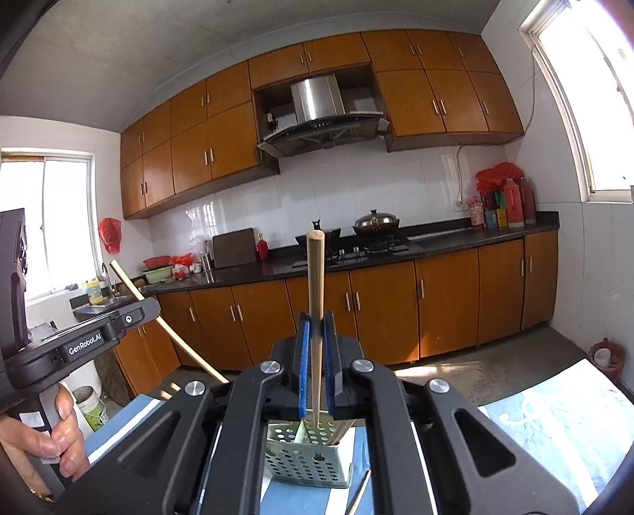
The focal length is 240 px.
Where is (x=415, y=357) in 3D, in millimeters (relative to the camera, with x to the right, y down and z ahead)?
(635, 648, 1395)

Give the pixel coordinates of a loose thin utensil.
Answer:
[358,493]

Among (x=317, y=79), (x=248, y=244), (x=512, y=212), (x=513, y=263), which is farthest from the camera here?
(x=248, y=244)

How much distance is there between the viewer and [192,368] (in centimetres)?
177.2

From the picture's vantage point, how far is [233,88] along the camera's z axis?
1.497 meters

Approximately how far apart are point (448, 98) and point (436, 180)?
2.195ft

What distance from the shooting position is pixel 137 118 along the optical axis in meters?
1.726

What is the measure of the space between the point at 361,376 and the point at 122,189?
2774 millimetres

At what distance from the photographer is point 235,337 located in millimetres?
1582

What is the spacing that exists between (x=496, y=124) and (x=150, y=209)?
3013 millimetres

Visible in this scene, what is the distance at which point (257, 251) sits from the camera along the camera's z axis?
79.07 inches

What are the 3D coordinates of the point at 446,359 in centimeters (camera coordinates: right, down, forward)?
(86.6, 68.0, 136.2)

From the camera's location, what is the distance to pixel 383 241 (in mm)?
1580

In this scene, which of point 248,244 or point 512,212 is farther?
point 248,244

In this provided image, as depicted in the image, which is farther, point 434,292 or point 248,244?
point 248,244

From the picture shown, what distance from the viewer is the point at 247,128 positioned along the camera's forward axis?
5.035 ft

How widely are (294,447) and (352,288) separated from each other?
117.1cm

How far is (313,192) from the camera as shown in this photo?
6.253ft
